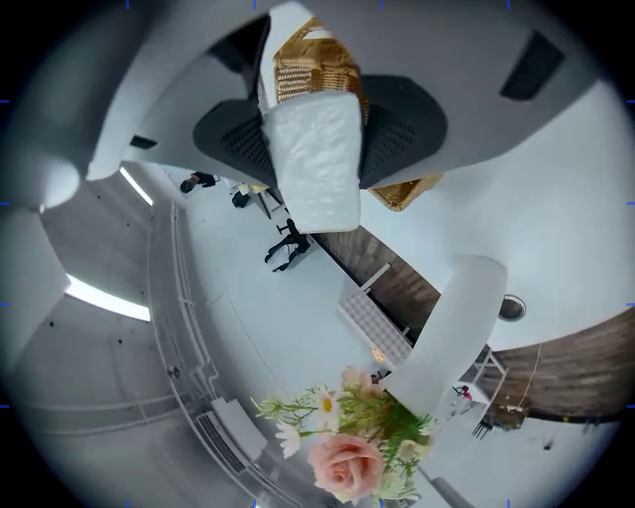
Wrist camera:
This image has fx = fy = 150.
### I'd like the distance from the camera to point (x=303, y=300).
Roughly 8.2 ft

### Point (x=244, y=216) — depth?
Roughly 11.5 ft

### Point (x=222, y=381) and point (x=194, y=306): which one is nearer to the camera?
Point (x=222, y=381)

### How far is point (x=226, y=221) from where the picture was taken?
Roughly 11.5 ft

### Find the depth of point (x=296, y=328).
Roughly 7.6 ft

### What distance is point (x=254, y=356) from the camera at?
Roughly 7.0 ft

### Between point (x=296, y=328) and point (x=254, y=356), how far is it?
Roughly 2.9 ft

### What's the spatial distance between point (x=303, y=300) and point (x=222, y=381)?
Roughly 6.8 ft

